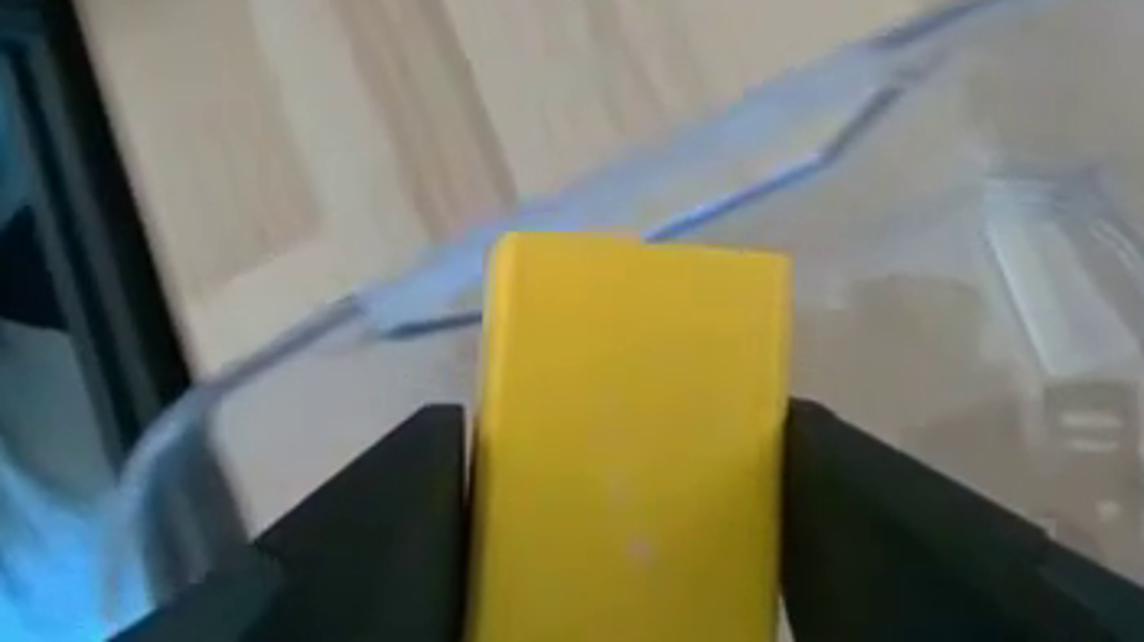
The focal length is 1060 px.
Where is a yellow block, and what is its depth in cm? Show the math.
Pixel: (627, 523)
Edges: (475, 543), (780, 561)
Size in pixels = sqrt((780 - 475)^2 + (561 - 543)^2) = 306 px
True size ≈ 2.7 cm
Distance from the camera = focal length * true size / size in pixels = 1060 * 2.7 / 306 = 9.4 cm
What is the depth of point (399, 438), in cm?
9.4
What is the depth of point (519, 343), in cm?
9.3
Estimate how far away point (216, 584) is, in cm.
6.6
